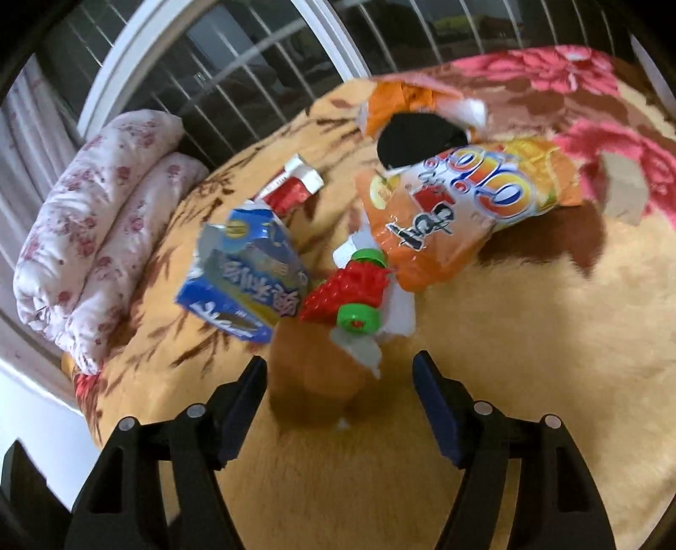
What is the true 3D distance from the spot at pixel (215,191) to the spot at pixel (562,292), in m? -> 0.524
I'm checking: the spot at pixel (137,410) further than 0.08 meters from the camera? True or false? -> true
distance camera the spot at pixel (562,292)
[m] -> 0.104
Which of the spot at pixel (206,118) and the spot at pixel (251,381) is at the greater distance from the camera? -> spot at pixel (206,118)
